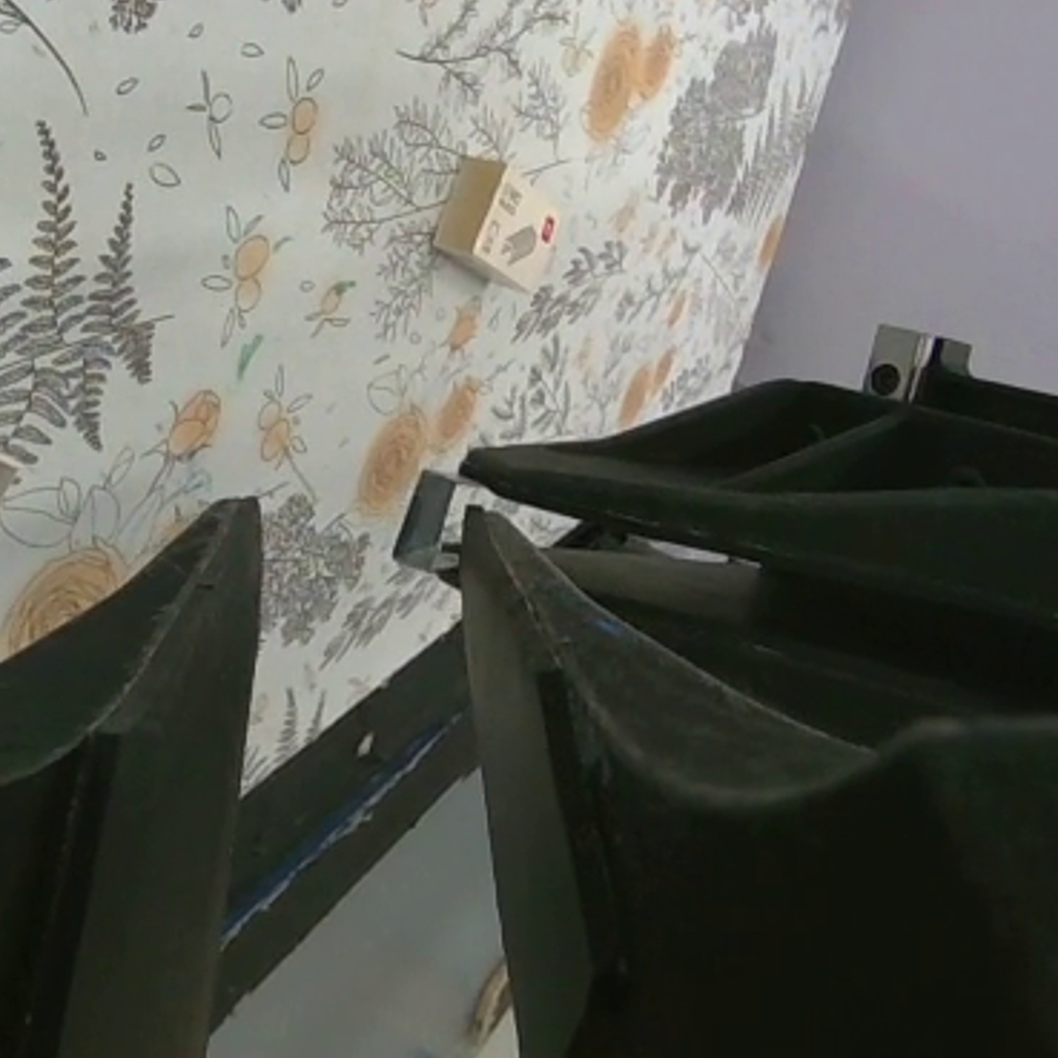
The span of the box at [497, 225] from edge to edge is 1.3 inches.
